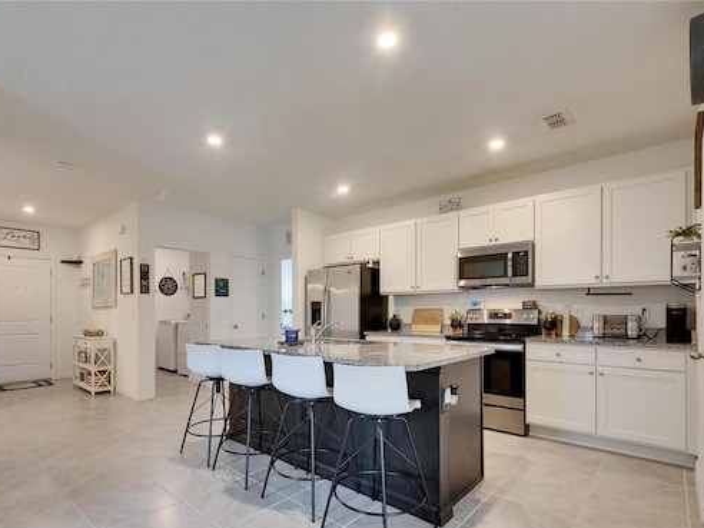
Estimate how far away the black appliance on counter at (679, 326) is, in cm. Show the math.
Endpoints: (678, 303), (678, 343)
Real size: about 31.9 cm
Apparent size = 343 - 303 = 40 px
Focal length: about 390 px
Depth = focal length * real size / apparent size = 390 * 31.9 / 40 = 311.0 cm
